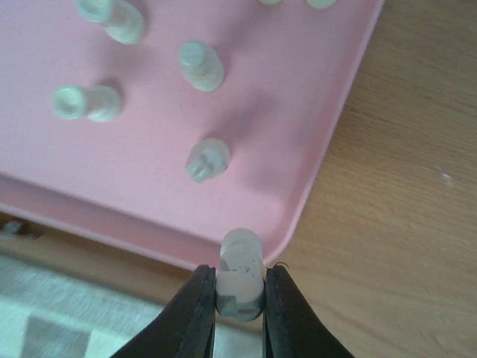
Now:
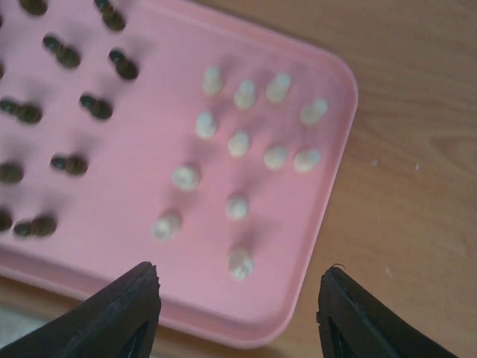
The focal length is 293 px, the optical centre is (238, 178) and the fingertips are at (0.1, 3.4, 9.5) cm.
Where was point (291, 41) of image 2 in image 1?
out of view
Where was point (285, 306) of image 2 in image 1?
[282, 225]
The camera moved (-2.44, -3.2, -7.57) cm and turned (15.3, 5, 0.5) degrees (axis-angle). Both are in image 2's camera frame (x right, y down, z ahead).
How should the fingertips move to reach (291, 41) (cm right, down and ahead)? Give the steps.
In image 1: out of view, so can't triangulate
Estimated depth ≈ 21.4 cm
Right of the camera = (x - centre x) * depth / focal length = (291 - 238) * 21.4 / 293 = 3.9 cm
Down from the camera = (y - centre y) * depth / focal length = (41 - 178) * 21.4 / 293 = -10.0 cm
Offset = (right, down, depth) - fingertips = (3.9, -10.0, 21.4) - (0.1, 3.4, 9.5) = (3.8, -13.4, 11.9) cm
Would closing now pinch that exact spot? no
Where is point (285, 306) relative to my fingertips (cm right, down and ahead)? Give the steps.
In image 1: (282, 225)
Lens distortion: small
With the camera's turn undone = (282, 225) rotated by (-15.3, -5, -0.5) degrees = (259, 310)
Parallax in x = 259 - 285 = -26 px
Pixels from centre = 259 - 238 = 21 px
Depth = (focal length * move right - pixels from centre * move ahead) / parallax = (293 * (-2.44) - 21 * (-7.57)) / (-26) = (-714.92 - (-158.97)) / (-26) = -555.95 / (-26) = 21.4 cm
Right of the camera = (x - centre x) * depth / focal length = (285 - 238) * 21.4 / 293 = 3.4 cm
Down from the camera = (y - centre y) * depth / focal length = (306 - 178) * 21.4 / 293 = 9.3 cm
Offset = (right, down, depth) - fingertips = (3.4, 9.3, 21.4) - (0.1, 3.4, 9.5) = (3.3, 5.9, 11.9) cm
Would closing now pinch that exact spot? no
